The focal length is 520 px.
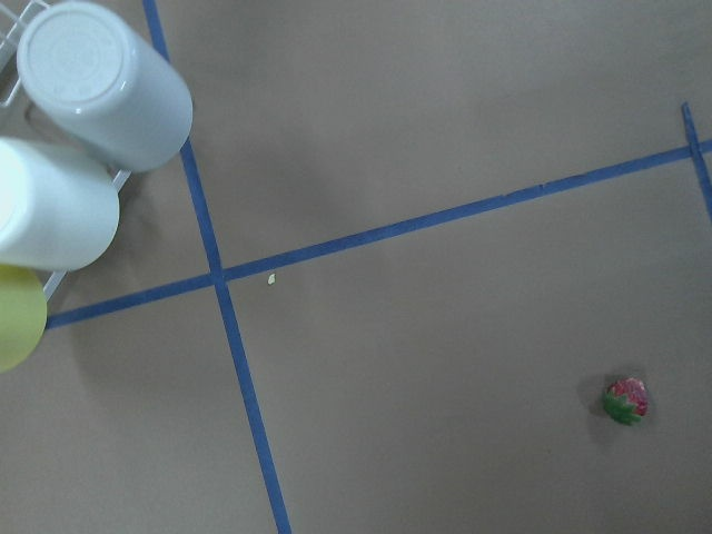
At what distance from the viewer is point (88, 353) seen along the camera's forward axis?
1.274ft

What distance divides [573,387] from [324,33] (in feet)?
1.129

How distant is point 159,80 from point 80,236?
0.098m

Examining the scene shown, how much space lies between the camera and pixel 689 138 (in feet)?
1.400

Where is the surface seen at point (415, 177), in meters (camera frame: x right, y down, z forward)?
(0.047, -0.074, 0.412)

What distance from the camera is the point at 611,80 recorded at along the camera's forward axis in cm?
42.6

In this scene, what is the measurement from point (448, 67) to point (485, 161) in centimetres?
8.2

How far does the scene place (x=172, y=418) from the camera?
390 mm

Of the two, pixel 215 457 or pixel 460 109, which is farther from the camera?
pixel 460 109

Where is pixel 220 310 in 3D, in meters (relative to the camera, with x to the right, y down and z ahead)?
(-0.104, 0.031, 0.397)

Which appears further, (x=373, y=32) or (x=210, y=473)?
(x=373, y=32)

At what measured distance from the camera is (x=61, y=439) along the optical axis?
38.3cm

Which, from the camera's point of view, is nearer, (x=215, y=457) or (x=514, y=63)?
(x=215, y=457)

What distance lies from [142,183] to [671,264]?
0.426 meters

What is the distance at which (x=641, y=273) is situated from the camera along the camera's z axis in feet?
1.375

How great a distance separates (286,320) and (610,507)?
29.4cm

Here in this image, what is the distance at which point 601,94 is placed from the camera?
425 millimetres

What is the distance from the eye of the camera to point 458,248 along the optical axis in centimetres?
41.1

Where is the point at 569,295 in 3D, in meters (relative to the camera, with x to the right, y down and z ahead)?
(0.170, 0.020, 0.414)

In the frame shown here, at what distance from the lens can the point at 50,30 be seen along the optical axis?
244 mm

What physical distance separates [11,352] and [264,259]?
0.174m
